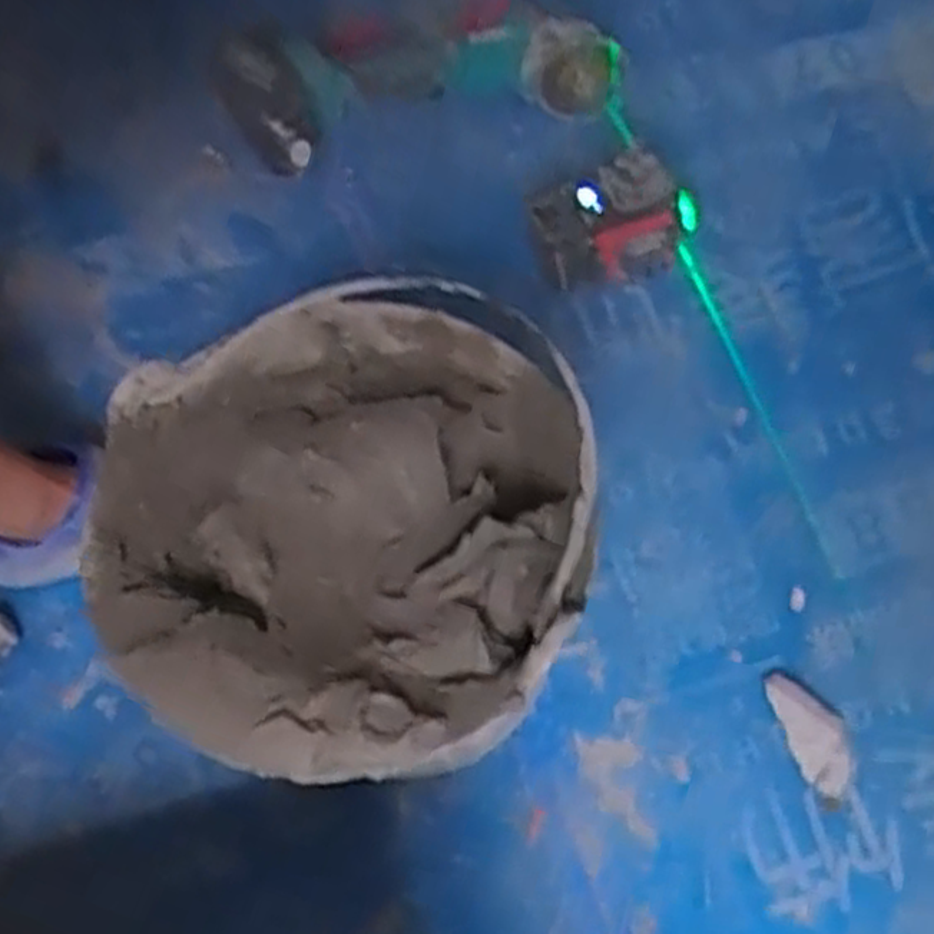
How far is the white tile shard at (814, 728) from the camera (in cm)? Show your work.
Edge pixels: (779, 670), (837, 802)
Actual size ≈ 11.4 cm
Size in the image = sqrt((837 - 779)^2 + (802 - 670)^2) = 144 px
Focal length ≈ 1080 px
Distance = focal length * actual size / size in the image = 1080 * 11.4 / 144 = 85.5 cm
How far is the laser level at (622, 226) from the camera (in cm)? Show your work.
Edge pixels: (542, 267), (688, 190)
Actual size ≈ 14.5 cm
Size in the image = sqrt((688 - 542)^2 + (267 - 190)^2) = 165 px
Distance = focal length * actual size / size in the image = 1080 * 14.5 / 165 = 94.9 cm
